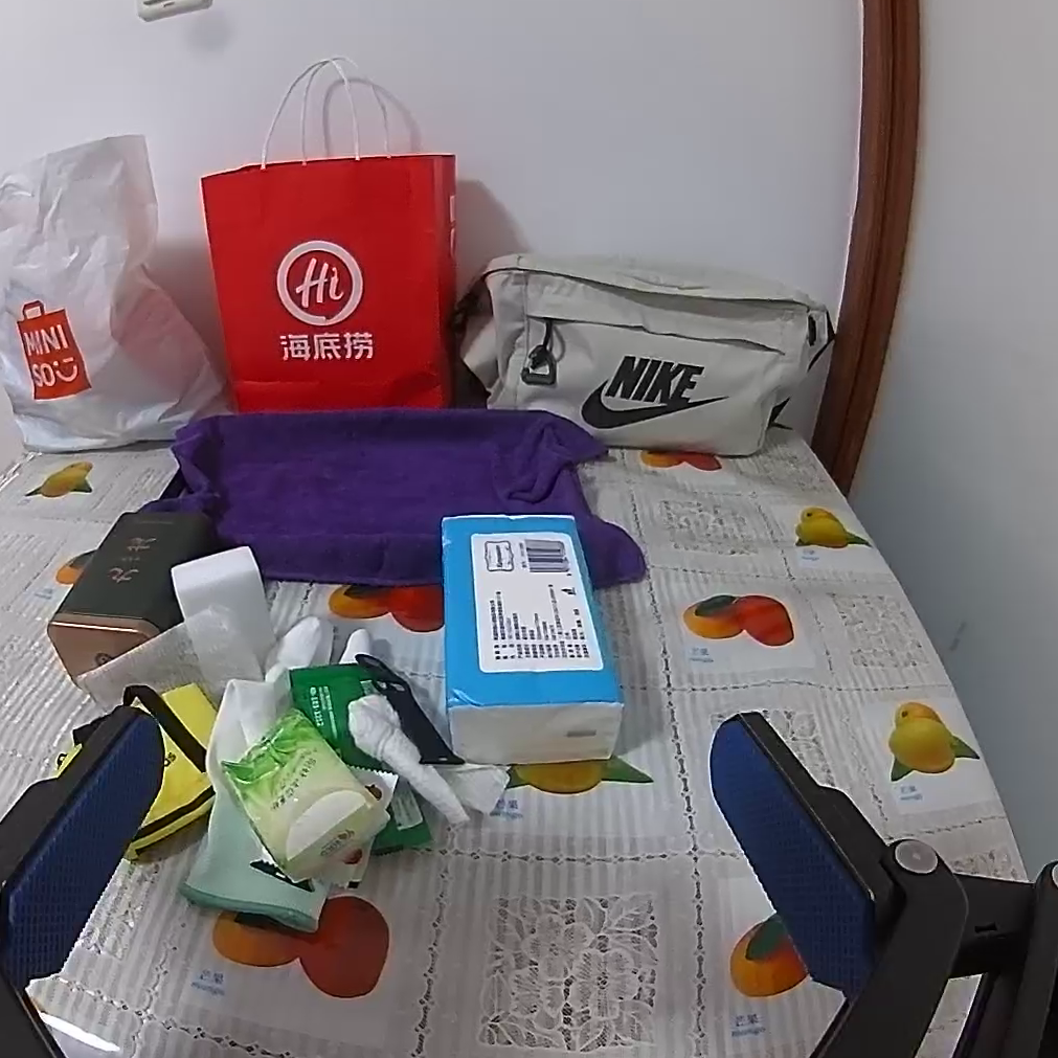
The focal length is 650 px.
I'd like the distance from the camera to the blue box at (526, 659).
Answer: Approximately 32.3 centimetres.
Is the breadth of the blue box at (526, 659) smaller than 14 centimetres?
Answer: Yes
